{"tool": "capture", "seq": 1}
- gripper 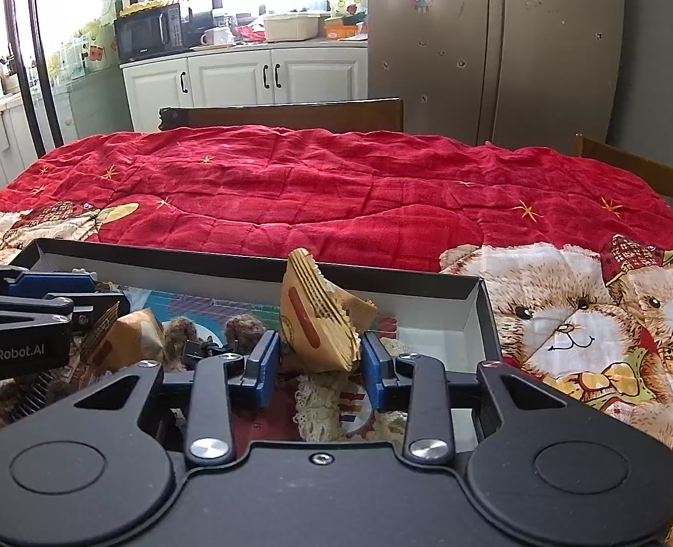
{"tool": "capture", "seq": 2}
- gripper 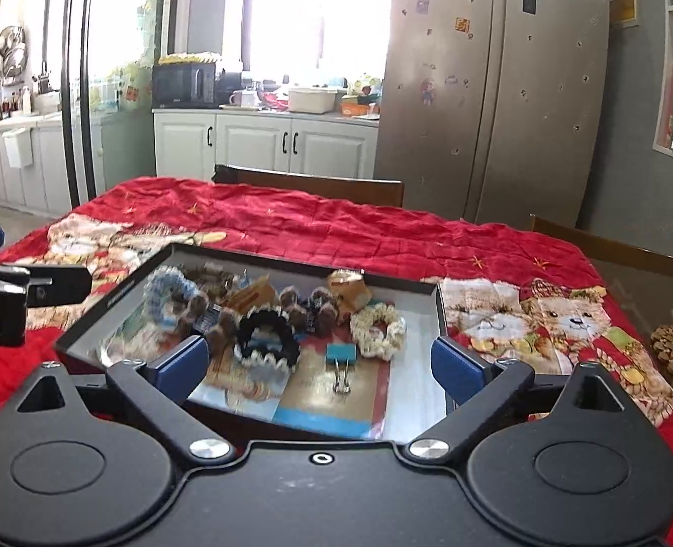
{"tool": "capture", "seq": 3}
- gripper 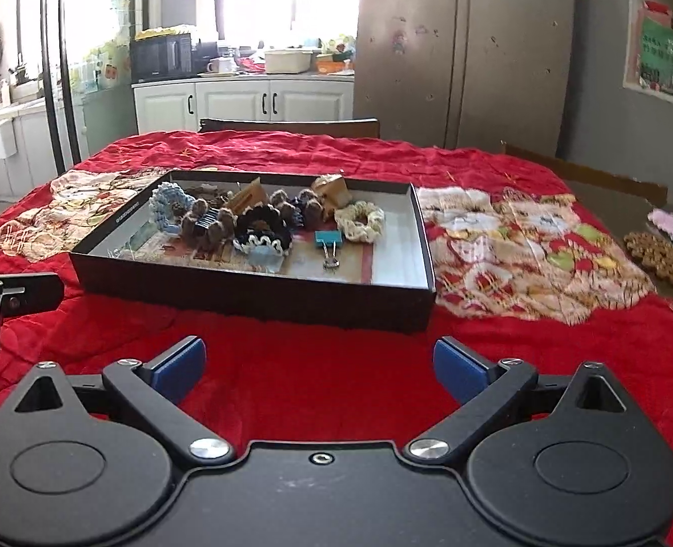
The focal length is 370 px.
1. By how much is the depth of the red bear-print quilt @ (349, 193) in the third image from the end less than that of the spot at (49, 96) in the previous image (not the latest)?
2.046 m.
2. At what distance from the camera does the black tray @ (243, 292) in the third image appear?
Approx. 0.278 m.
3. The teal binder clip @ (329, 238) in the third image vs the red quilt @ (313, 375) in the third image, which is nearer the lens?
The red quilt.
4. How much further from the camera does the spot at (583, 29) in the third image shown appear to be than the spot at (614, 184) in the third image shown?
Approx. 0.350 m.
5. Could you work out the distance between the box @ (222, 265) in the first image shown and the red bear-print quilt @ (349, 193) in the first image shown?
Approx. 0.162 m.
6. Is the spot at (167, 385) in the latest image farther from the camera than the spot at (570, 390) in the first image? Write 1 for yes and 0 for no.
0
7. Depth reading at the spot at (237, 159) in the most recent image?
Approx. 0.610 m.
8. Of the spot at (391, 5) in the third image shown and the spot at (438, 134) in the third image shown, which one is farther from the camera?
The spot at (438, 134) in the third image shown.
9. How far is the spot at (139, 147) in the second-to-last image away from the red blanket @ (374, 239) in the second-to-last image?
Approx. 2.143 m.
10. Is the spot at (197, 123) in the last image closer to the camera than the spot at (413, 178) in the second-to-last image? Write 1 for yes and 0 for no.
0
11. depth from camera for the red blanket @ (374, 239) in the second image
Approx. 0.563 m.
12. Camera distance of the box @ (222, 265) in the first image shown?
Approx. 0.213 m.
